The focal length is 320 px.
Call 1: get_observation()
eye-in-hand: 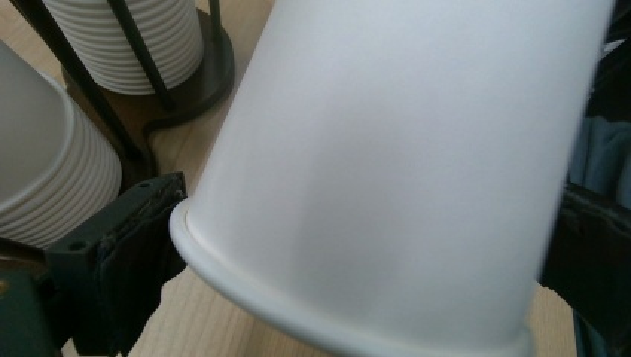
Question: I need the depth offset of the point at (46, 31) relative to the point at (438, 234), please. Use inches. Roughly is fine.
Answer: ~2 inches.

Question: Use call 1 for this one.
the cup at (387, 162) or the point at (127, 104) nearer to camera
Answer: The cup at (387, 162).

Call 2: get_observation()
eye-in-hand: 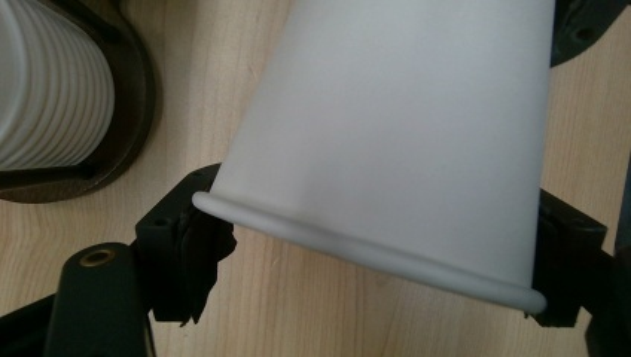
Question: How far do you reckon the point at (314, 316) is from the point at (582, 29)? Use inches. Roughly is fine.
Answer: ~6 inches.

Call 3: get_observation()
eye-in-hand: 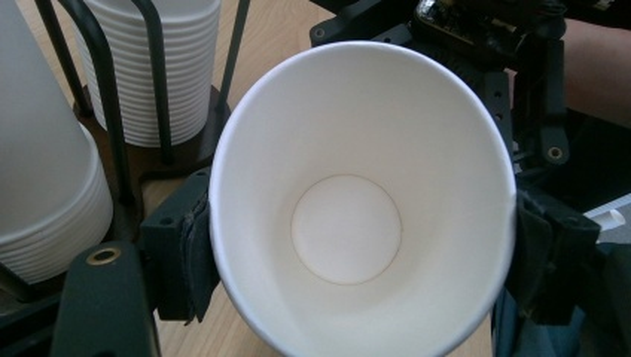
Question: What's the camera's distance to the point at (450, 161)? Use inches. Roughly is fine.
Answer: ~4 inches.

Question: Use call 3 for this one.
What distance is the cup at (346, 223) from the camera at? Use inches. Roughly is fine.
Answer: ~5 inches.

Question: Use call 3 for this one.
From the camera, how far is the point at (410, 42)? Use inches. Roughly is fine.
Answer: ~6 inches.

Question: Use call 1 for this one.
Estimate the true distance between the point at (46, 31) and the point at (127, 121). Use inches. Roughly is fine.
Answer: ~3 inches.

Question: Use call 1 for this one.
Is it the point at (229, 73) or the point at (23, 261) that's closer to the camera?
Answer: The point at (23, 261).

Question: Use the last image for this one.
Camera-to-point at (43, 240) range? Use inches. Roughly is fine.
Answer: ~5 inches.

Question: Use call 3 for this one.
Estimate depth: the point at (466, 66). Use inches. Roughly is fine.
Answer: ~6 inches.

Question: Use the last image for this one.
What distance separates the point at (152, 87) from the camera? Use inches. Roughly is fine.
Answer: ~7 inches.

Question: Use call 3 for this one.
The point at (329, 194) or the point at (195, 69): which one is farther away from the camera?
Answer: The point at (195, 69).

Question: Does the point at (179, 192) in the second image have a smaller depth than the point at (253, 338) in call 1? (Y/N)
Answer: Y.

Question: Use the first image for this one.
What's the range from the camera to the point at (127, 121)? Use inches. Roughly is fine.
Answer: ~8 inches.

